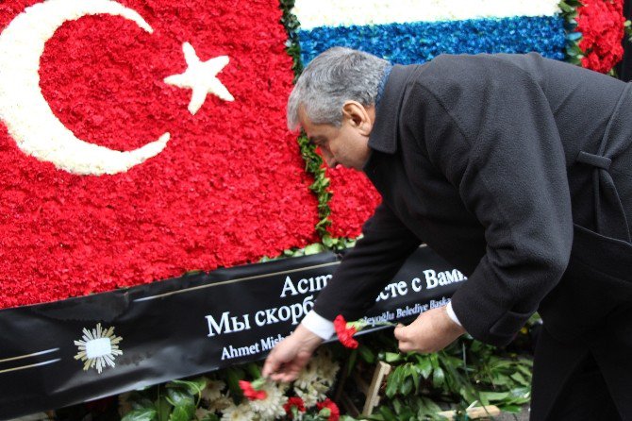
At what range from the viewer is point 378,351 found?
11.6ft

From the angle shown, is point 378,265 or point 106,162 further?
point 106,162

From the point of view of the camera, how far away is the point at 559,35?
399cm

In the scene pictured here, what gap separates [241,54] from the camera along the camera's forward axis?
3.26m

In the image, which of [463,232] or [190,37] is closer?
[463,232]

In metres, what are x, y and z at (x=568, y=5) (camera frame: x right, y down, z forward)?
(1.55, -1.26, 4.02)

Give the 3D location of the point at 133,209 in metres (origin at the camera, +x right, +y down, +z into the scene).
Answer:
(-0.84, -0.01, 3.01)

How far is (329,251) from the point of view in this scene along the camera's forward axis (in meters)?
3.30

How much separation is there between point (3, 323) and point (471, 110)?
216 centimetres

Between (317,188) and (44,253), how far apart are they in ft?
4.34

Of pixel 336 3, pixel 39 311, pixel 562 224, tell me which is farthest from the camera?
pixel 336 3

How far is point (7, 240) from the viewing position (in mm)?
2785

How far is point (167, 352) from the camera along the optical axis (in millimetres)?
2969

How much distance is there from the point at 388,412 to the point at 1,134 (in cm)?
224

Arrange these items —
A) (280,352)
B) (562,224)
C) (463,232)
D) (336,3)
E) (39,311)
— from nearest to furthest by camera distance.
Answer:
(562,224)
(463,232)
(280,352)
(39,311)
(336,3)

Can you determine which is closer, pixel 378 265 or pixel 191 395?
pixel 378 265

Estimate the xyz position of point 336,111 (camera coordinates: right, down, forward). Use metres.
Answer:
(0.05, -0.26, 1.71)

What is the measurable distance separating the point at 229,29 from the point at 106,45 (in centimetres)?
60

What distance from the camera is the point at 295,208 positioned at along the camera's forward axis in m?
3.33

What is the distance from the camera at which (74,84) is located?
2920 millimetres

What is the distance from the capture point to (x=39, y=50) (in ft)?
9.34

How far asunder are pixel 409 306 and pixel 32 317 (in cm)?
181

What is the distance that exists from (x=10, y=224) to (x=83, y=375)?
717mm
